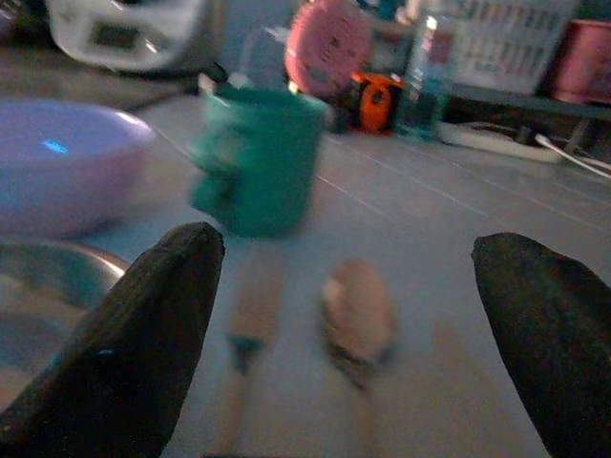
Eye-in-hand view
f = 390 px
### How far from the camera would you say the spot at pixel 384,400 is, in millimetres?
160

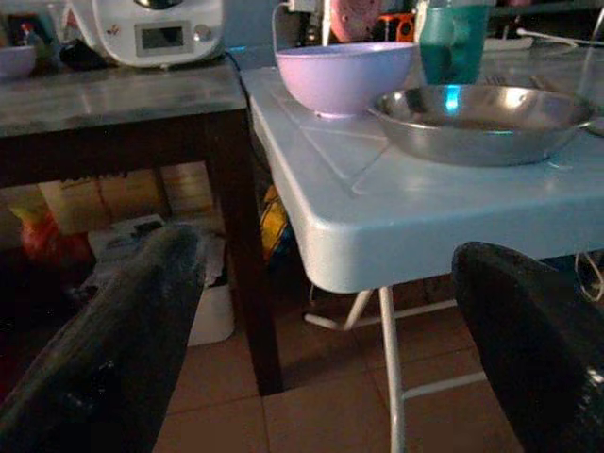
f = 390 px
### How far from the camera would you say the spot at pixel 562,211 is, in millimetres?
212

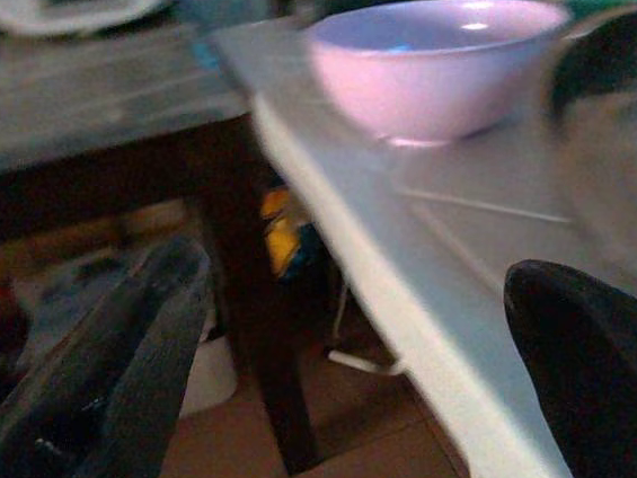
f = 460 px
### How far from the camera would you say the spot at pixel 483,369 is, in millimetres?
141

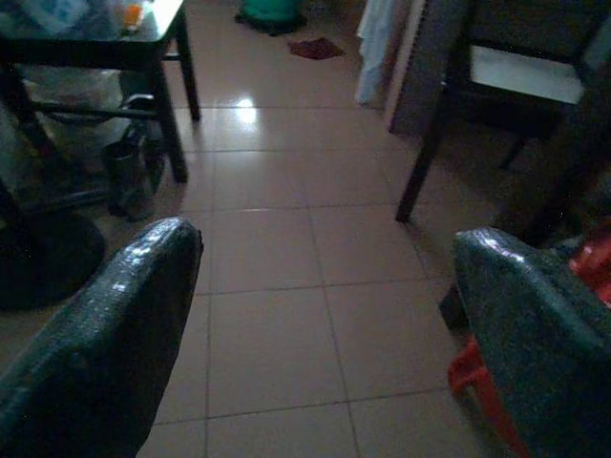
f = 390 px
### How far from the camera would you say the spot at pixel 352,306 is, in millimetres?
935

